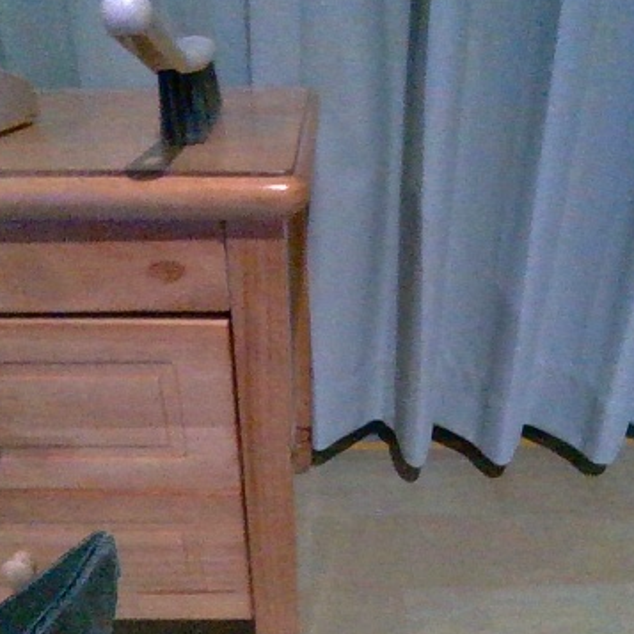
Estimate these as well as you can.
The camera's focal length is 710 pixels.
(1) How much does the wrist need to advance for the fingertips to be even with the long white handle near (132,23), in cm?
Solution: Approx. 41.0 centimeters.
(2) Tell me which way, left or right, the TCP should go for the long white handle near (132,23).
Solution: Left, judging by the image.
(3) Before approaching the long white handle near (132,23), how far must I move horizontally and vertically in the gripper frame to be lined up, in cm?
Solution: Move 13.8 centimeters left and 5.4 centimeters up.
